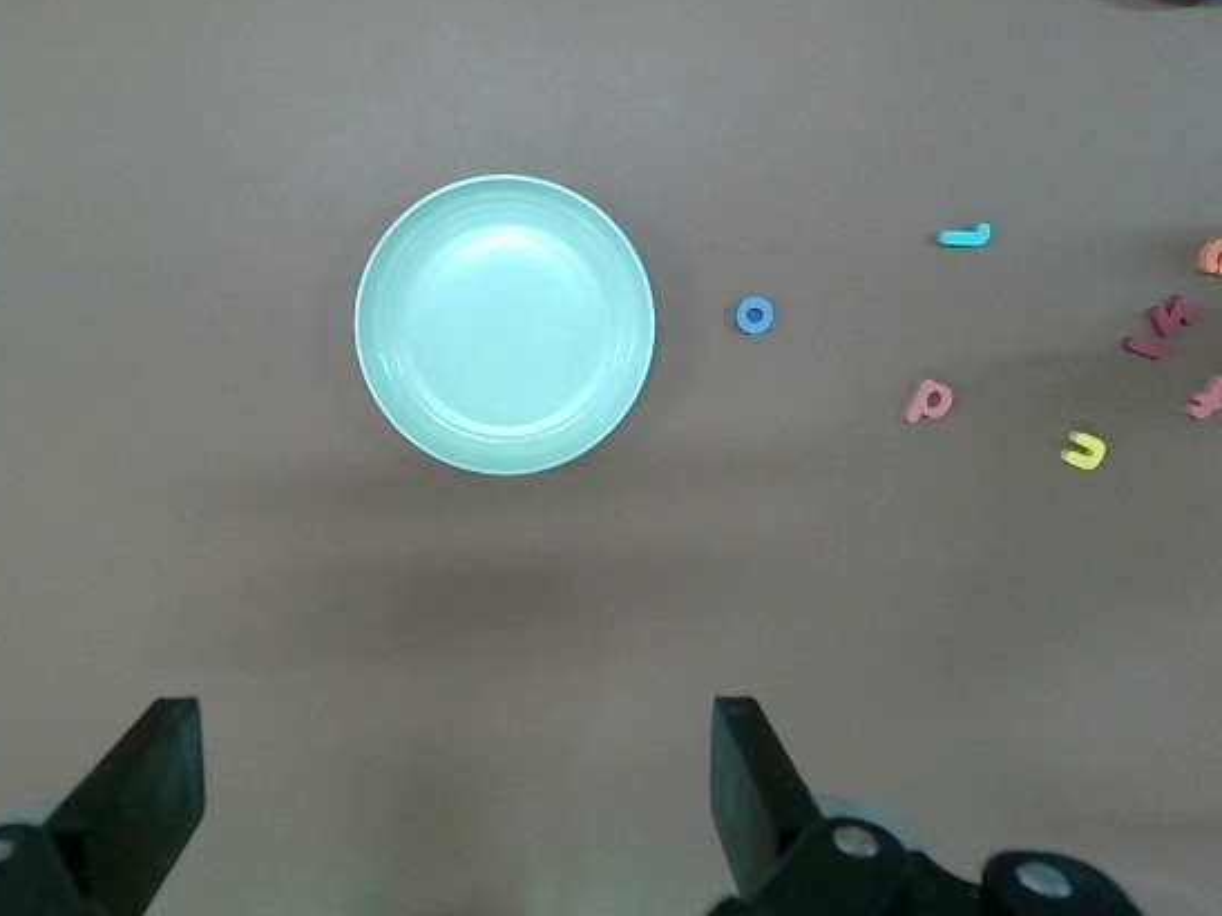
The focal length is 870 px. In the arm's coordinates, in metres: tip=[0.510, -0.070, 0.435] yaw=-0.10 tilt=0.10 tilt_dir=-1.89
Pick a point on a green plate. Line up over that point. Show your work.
Green plate: pixel (503, 325)
Going straight down, the gripper lands at: (512, 364)
Error right in the image ≈ -0.006 m
Error up in the image ≈ 0.027 m
Image right, in the arm's axes = (cos(yaw), sin(yaw)) = (cos(-0.10), sin(-0.10)) = (0.995, -0.100)
Image up, in the arm's axes = (-sin(yaw), cos(yaw)) = (0.100, 0.995)
Move = error right × image right + error up × image up = -0.006 × (0.995, -0.100) + 0.027 × (0.100, 0.995) = (-0.003, 0.027) m
New position = tip + move = (0.510, -0.070) + (-0.003, 0.027) = (0.507, -0.043) m
Distance to move = √((-0.003)² + 0.027²) = 0.027 m
Lined up already (within 0.02 m)? 0.027 ≥ 0.02, so no
